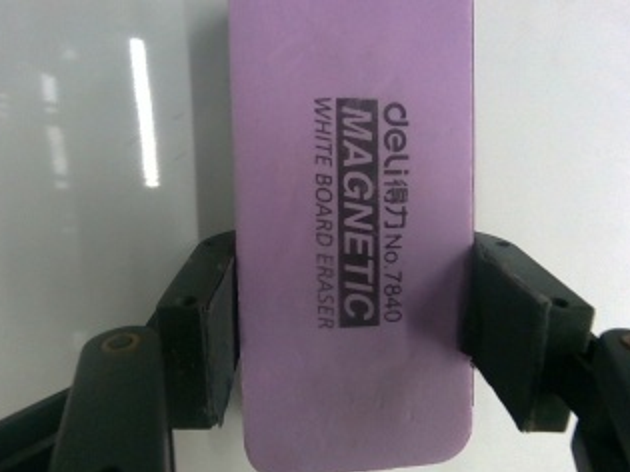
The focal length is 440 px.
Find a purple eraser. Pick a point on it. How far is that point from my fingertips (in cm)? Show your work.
Where the fingertips would meet: at (347, 273), depth ≈ 11.2 cm
Purple eraser: at (353, 67), depth ≈ 8.8 cm
Forward = object depth − fingertip depth = 8.8 − 11.2 = -2.4 cm
Right of the fingertips ≈ -0.1 cm
Down from the fingertips ≈ -4.4 cm
Distance = √(forward² + right² + down²) = √((-2.4)² + (-0.1)² + (-4.4)²) = 5.0 cm
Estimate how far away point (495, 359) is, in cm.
8.5
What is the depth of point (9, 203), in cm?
13.2
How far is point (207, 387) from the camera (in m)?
0.073
